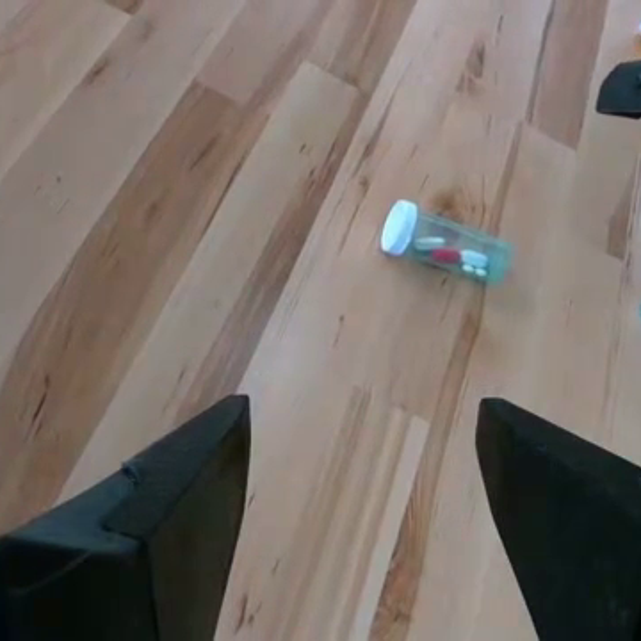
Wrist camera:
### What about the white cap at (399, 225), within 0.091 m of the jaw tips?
nope

